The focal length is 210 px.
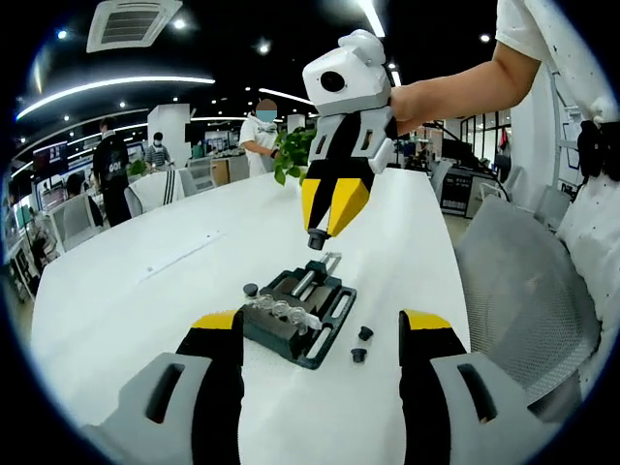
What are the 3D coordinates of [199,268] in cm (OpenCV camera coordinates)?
(-24.8, 9.1, 37.5)

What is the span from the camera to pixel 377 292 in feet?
1.024

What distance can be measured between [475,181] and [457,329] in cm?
294.6

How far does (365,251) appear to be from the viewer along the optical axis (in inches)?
17.16

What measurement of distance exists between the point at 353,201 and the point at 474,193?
10.130 ft

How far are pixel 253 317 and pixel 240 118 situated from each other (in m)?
6.909

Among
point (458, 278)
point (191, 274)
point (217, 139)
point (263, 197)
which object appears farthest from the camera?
point (217, 139)

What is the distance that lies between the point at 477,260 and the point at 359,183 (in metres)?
0.328

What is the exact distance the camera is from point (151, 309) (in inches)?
9.77

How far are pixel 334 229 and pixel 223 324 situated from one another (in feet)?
0.358

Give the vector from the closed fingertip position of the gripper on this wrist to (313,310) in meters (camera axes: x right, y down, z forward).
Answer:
(-0.008, 0.043, 0.117)

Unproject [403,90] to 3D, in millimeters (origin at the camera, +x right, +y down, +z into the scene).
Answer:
(100, -157, 186)

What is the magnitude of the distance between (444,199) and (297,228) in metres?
2.784

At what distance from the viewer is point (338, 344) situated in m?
0.225

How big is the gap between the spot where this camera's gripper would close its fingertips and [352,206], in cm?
9.2

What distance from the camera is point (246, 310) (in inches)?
8.72

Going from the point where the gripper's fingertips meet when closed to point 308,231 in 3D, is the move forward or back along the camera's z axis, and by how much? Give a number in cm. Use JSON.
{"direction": "forward", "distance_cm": 6.1}

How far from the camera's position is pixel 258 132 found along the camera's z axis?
153.4cm

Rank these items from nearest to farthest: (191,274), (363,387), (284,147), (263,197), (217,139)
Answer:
(363,387) < (191,274) < (284,147) < (263,197) < (217,139)

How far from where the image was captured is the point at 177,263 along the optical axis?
15.38 inches

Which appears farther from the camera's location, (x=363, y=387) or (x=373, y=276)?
(x=373, y=276)

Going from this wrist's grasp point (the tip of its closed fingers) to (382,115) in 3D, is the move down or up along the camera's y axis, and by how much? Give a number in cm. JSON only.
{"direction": "up", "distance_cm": 16.3}

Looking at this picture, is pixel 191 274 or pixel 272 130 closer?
pixel 191 274

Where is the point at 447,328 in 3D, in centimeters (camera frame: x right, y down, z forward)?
(6.2, 4.9, 7.4)

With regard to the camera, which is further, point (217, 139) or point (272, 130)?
point (217, 139)

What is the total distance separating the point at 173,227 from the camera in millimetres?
586

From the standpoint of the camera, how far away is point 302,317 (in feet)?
0.693
